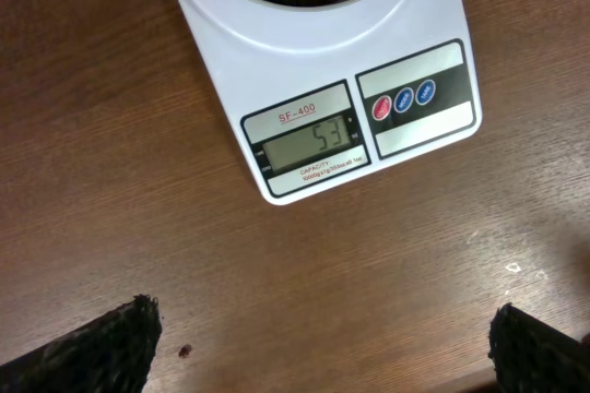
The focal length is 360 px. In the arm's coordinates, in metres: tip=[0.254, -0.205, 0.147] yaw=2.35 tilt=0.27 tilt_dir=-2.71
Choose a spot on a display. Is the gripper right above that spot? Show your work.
Display: pixel (320, 138)
Spot straight below the gripper: (310, 199)
Error right in the picture: about 0.005 m
Error up in the picture: about 0.044 m
Picture right, in the arm's axes = (cos(yaw), sin(yaw)) = (cos(2.35), sin(2.35)) = (-0.703, 0.711)
Picture up, in the arm's axes = (-sin(yaw), cos(yaw)) = (-0.711, -0.703)
Move = error right * picture right + error up * picture up = 0.005 * (-0.703, 0.711) + 0.044 * (-0.711, -0.703) = (-0.035, -0.027) m
New position = tip + move = (0.254, -0.205) + (-0.035, -0.027) = (0.219, -0.232) m
Distance to move = sqrt((-0.035)^2 + (-0.027)^2) = 0.044 m
Lined up (within 0.02 m)? 0.044 >= 0.02, so no
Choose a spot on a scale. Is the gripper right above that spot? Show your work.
Scale: pixel (344, 76)
Spot straight below the gripper: (310, 199)
Error right in the picture: about 0.019 m
Error up in the picture: about 0.080 m
Picture right, in the arm's axes = (cos(yaw), sin(yaw)) = (cos(2.35), sin(2.35)) = (-0.703, 0.711)
Picture up, in the arm's axes = (-sin(yaw), cos(yaw)) = (-0.711, -0.703)
Move = error right * picture right + error up * picture up = 0.019 * (-0.703, 0.711) + 0.080 * (-0.711, -0.703) = (-0.070, -0.043) m
New position = tip + move = (0.254, -0.205) + (-0.070, -0.043) = (0.184, -0.248) m
Distance to move = sqrt((-0.070)^2 + (-0.043)^2) = 0.082 m
Lined up (within 0.02 m)? 0.082 >= 0.02, so no
